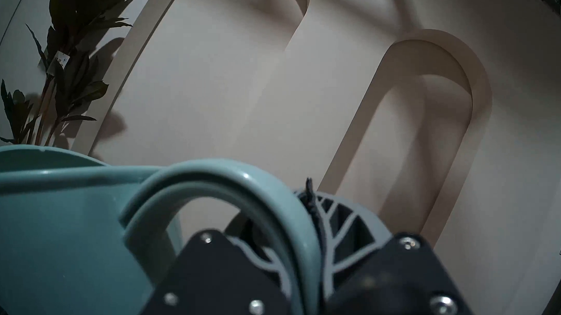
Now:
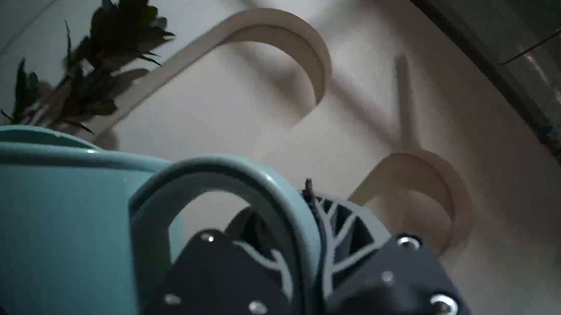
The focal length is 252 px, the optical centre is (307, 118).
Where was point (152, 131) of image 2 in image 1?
[151, 97]
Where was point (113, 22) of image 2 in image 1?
[70, 1]
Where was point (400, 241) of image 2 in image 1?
on the gripper
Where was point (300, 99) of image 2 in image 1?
[285, 14]
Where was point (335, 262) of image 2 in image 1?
on the gripper
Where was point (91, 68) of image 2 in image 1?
[67, 58]
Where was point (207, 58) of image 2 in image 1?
[176, 5]
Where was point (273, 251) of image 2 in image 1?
on the gripper
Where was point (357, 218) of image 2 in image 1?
on the gripper
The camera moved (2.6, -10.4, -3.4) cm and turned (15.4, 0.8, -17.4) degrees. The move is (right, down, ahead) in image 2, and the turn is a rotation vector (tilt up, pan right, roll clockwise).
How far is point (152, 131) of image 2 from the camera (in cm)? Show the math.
Match in image 1: (151, 97)
Lens distortion: too large to triangulate
Estimated depth ≈ 146.0 cm
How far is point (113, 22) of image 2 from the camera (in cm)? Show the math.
Match in image 1: (70, 1)
Lens distortion: too large to triangulate
Estimated depth ≈ 112.1 cm
